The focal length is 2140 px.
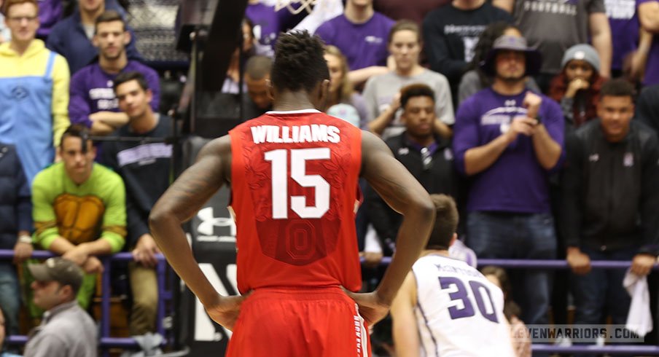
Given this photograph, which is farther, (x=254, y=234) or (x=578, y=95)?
(x=578, y=95)

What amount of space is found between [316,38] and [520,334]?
7.39m

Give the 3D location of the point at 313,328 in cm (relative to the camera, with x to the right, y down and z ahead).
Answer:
(-6, 61, 866)

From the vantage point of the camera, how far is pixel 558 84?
2028 cm

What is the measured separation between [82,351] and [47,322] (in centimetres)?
38

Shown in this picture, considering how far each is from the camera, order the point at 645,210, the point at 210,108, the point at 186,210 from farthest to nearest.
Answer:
the point at 645,210
the point at 210,108
the point at 186,210

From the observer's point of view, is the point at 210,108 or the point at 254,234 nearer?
the point at 254,234

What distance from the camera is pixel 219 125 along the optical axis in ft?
51.3

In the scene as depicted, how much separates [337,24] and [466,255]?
5482 mm

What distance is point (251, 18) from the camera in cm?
2120

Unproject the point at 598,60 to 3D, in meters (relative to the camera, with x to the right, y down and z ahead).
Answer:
(2.52, -1.10, 20.03)

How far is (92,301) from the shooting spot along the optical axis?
18344 millimetres

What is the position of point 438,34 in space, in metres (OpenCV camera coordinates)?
(1.06, -1.40, 20.80)

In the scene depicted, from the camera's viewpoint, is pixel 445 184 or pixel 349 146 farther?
pixel 445 184

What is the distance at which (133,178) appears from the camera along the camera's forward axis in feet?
62.2

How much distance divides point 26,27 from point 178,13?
398 centimetres

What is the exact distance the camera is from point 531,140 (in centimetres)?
1842

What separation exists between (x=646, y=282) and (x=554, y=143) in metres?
1.41

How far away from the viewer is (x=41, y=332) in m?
15.8

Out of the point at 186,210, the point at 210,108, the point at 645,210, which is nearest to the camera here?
the point at 186,210

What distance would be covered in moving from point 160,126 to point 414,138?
251cm

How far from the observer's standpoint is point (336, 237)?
29.0 ft

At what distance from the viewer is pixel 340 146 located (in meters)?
8.85
